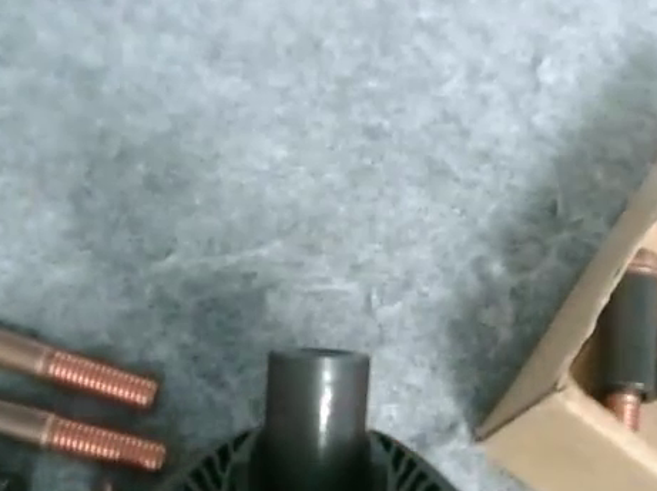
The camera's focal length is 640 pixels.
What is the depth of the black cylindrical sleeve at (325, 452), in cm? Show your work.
Physical span: about 2.2 cm
Endpoints: (254, 452), (369, 452)
Apparent span = 369 - 254 = 115 px
Depth = focal length * physical span / apparent span = 640 * 2.2 / 115 = 12.2 cm
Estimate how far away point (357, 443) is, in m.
0.119
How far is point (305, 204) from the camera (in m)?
0.192
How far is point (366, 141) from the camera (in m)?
0.204
